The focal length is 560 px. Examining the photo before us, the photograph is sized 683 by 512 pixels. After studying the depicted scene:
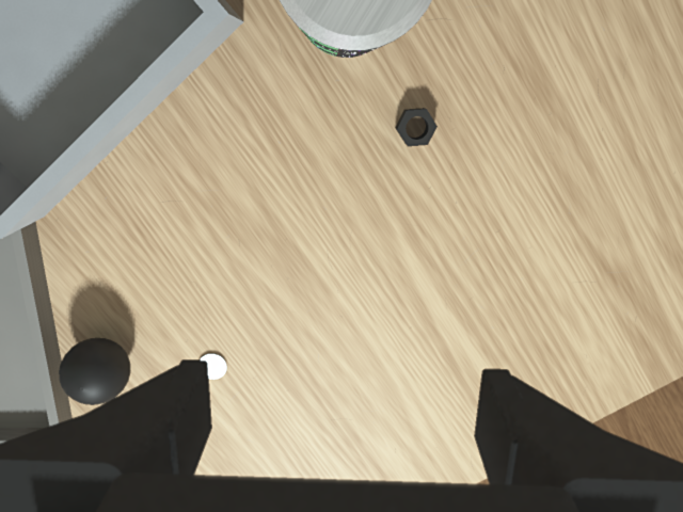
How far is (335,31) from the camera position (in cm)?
17.2

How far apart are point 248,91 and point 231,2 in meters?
0.045

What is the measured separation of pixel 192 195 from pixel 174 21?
9.3 centimetres

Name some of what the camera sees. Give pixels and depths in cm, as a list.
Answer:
- nut (427,131): 30.5 cm
- ball (94,371): 31.8 cm
- coin (216,365): 35.7 cm

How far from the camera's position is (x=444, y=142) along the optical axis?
31.6cm

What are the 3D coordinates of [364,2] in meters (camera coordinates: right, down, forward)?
(0.007, -0.077, 0.169)

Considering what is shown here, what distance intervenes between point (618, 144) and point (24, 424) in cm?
40.9

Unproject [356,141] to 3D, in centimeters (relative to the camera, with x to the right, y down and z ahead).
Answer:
(0.9, -6.5, 31.5)

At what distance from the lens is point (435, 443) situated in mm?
381

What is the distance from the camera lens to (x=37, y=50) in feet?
0.965

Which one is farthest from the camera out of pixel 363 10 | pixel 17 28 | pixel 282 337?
pixel 282 337

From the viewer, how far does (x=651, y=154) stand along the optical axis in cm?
31.9

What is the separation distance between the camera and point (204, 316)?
34.8cm

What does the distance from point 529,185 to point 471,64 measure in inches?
3.03

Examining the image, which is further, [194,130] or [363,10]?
[194,130]

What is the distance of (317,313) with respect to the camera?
0.348 m

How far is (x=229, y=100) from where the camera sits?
0.307 m

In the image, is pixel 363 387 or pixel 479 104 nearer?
pixel 479 104
